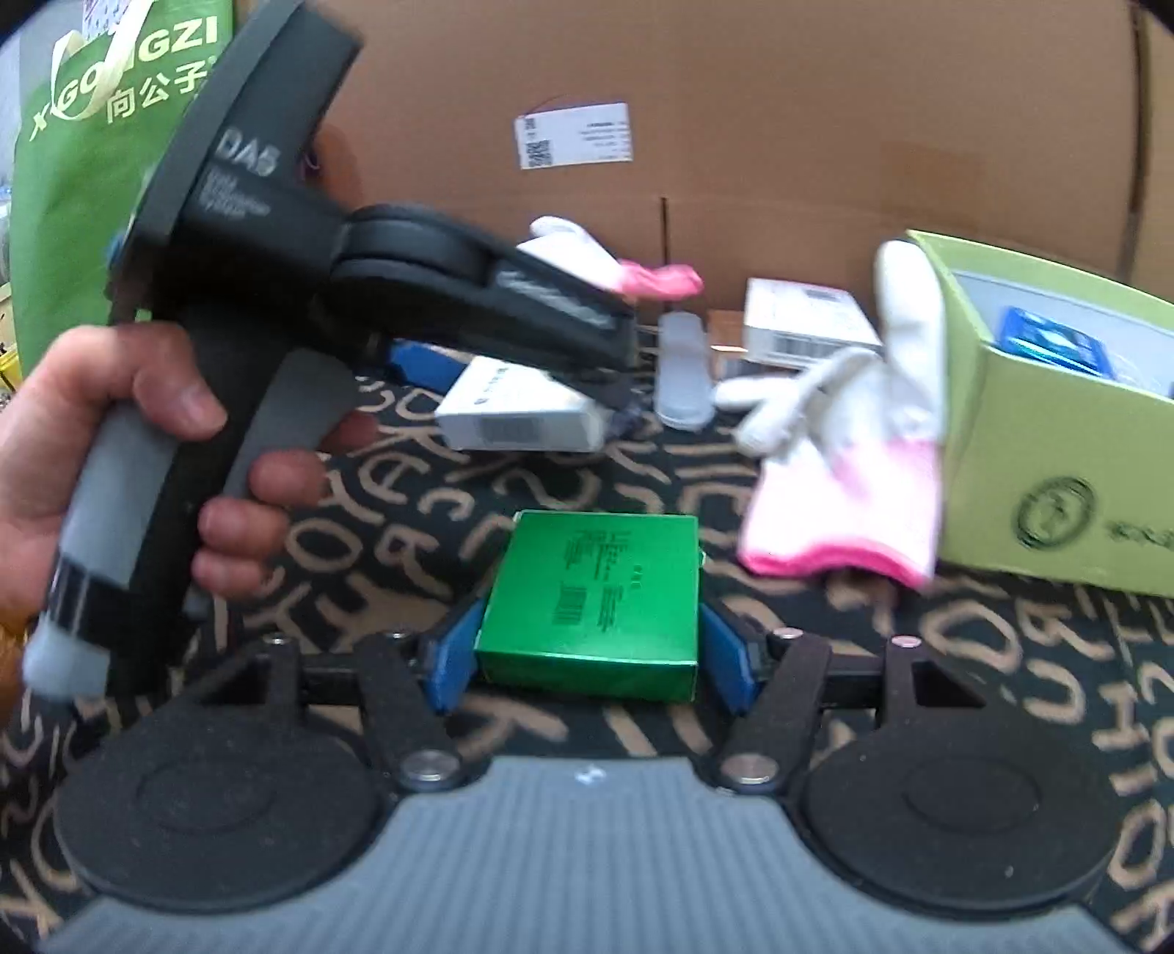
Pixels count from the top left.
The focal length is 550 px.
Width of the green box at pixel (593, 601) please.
5.1 cm
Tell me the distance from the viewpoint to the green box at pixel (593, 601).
13.0 cm
